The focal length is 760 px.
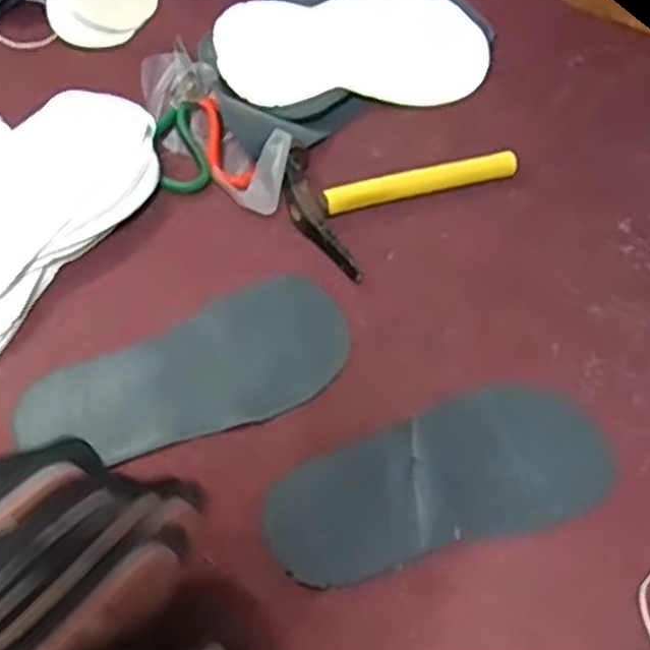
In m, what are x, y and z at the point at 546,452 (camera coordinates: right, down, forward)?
(0.152, 0.087, 0.523)

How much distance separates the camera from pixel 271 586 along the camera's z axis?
0.461 meters

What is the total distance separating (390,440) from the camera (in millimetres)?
515

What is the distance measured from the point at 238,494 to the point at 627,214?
0.411 metres

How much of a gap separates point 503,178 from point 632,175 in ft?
0.398

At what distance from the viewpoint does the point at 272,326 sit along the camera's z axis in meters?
0.556

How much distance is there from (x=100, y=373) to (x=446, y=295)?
26.6 cm

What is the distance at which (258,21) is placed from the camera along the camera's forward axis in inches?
27.00

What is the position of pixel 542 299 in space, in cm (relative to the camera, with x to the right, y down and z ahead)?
(16.9, -1.9, 59.8)

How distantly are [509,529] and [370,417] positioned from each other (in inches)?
4.56

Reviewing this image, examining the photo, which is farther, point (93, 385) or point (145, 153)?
point (145, 153)

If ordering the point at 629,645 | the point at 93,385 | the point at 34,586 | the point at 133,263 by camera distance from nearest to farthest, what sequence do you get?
the point at 34,586, the point at 629,645, the point at 93,385, the point at 133,263

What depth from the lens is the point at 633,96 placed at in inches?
28.82

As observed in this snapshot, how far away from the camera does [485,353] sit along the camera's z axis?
0.565 meters

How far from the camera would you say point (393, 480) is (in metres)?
0.501

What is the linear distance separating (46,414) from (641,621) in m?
0.401

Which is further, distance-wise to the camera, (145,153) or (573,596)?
(145,153)

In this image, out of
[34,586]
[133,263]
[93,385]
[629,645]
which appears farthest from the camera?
[133,263]

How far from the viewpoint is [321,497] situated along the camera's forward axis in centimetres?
49.1

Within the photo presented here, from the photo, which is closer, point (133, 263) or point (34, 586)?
point (34, 586)

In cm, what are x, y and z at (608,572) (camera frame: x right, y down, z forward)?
(17.9, 15.6, 48.0)

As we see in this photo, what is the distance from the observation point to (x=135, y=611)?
1.241 feet

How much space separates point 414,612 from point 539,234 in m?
0.329
